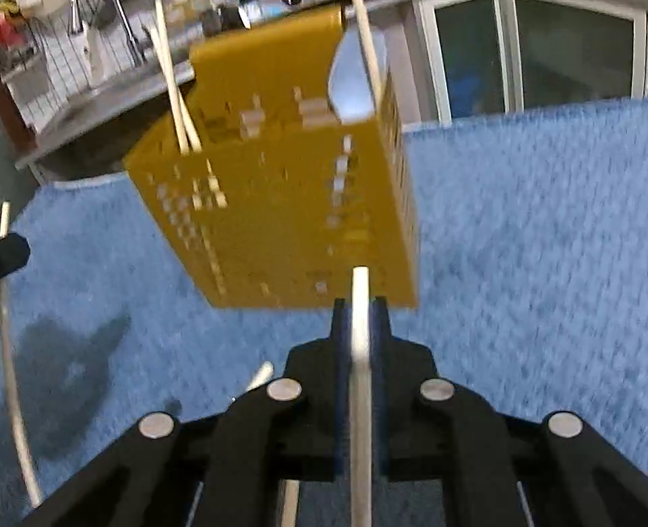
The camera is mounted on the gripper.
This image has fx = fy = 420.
Query: What's the camera's distance to the point at (425, 161) (centimeters)?
Result: 35.2 centimeters
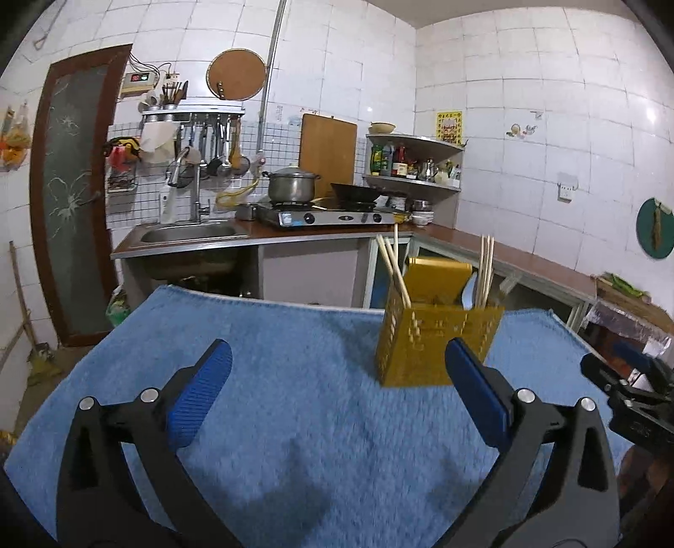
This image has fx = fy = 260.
Query: What's the camera's distance to the point at (274, 268) (centimeters)?
Result: 113.4 centimeters
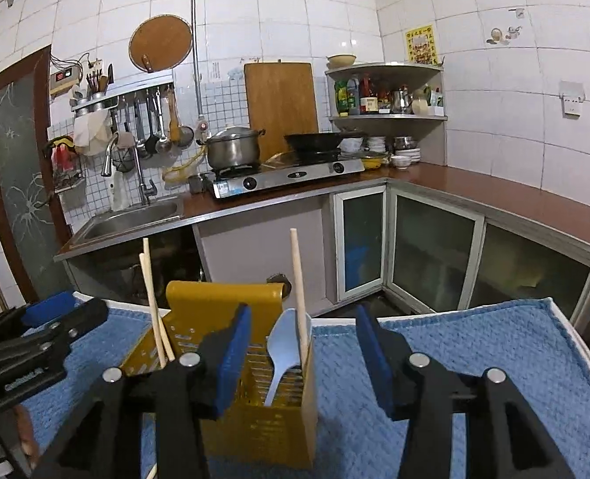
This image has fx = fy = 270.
Query: What's the camera's distance to the point at (385, 36) (centimeters)?
Result: 152.2 centimeters
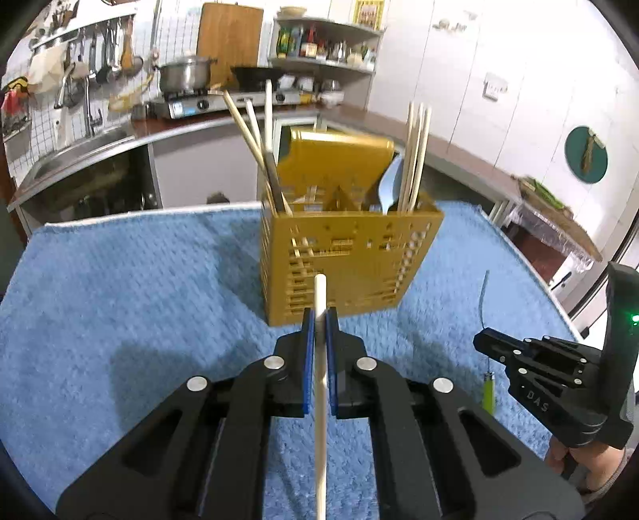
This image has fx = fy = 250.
Query: What's the camera's distance to the point at (479, 381) (centimeters)?
Result: 21.0 centimeters
